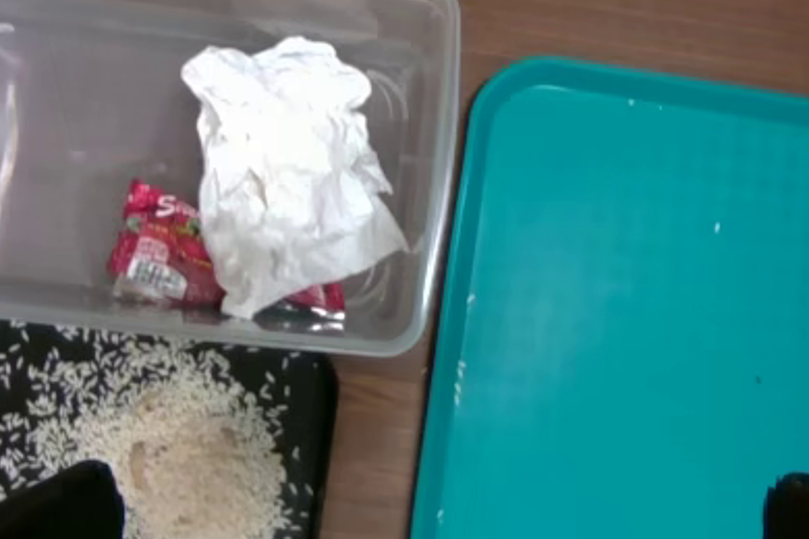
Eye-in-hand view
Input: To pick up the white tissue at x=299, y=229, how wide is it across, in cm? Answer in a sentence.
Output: The breadth of the white tissue at x=299, y=229 is about 9.9 cm.
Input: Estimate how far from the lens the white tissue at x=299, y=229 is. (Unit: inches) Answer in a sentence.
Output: The camera sees the white tissue at x=299, y=229 at a depth of 14.8 in.
